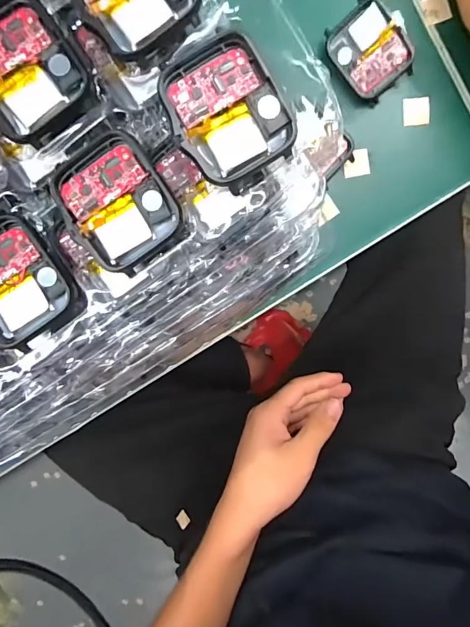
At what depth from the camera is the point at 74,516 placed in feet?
3.279

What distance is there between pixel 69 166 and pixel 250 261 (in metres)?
0.088

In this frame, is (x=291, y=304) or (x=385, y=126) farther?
(x=291, y=304)

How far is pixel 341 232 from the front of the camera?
240mm

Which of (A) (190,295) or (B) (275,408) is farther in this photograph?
(B) (275,408)

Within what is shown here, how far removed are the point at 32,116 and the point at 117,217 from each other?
0.149ft

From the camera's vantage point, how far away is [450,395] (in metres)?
0.472

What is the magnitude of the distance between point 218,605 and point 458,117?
398 mm

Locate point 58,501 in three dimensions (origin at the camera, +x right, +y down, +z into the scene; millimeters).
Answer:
(-450, 479, 985)

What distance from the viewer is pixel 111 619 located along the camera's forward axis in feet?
3.375

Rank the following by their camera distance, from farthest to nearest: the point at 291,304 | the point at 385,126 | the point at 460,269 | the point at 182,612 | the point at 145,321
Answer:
the point at 291,304, the point at 460,269, the point at 182,612, the point at 385,126, the point at 145,321

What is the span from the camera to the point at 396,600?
29.7cm

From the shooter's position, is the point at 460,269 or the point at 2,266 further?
the point at 460,269

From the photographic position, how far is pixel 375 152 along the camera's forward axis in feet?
0.778

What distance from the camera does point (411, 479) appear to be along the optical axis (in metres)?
0.408

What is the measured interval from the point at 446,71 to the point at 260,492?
317 millimetres

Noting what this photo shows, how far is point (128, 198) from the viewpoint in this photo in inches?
5.69

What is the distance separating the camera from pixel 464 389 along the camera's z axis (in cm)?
101.8

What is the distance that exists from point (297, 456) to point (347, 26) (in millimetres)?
299

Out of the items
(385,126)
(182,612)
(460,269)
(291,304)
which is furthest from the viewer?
(291,304)

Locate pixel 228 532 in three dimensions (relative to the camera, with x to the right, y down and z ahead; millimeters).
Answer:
(-5, 176, 310)

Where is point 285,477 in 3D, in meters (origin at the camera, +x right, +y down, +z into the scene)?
(0.041, 0.134, 0.317)
